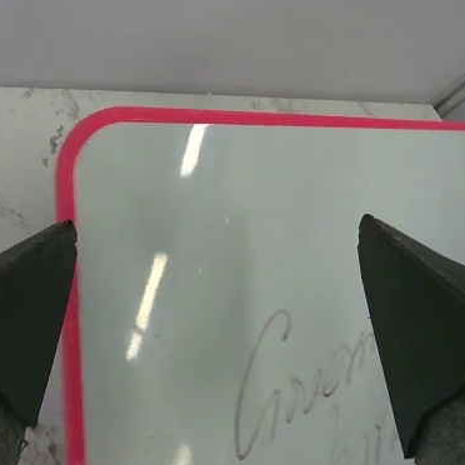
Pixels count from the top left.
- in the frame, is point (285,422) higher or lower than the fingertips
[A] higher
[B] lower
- [B] lower
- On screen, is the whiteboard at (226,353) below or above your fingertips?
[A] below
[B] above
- [A] below
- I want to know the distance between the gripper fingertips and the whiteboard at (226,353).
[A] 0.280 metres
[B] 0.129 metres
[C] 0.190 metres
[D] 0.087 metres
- [D] 0.087 metres
